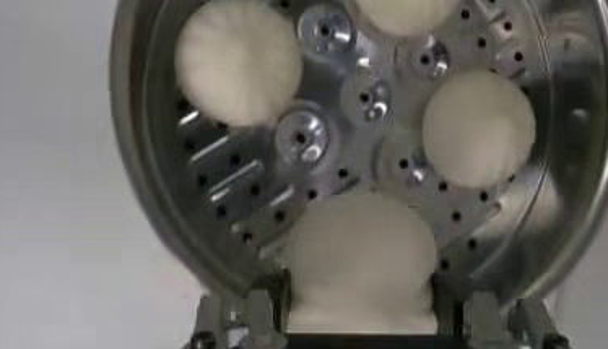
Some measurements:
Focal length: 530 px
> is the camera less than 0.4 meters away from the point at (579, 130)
Yes
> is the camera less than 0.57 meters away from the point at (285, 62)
Yes
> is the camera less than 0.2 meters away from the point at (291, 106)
No
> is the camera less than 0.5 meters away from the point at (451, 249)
Yes
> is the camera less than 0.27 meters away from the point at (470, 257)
No
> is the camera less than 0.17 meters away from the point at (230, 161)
No
